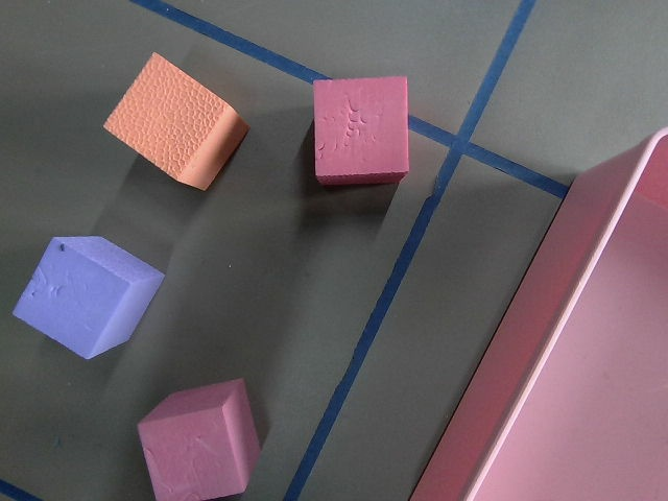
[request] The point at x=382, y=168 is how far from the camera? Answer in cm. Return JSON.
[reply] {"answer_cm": 30.9}
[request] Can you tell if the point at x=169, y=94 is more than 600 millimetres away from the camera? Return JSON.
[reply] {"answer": false}
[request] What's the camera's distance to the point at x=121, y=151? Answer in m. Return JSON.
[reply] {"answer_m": 0.373}
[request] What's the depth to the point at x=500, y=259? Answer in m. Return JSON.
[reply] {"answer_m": 0.363}
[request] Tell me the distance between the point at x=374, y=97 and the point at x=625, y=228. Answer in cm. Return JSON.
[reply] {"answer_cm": 21.2}
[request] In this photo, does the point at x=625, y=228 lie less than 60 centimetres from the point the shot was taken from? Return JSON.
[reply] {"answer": true}
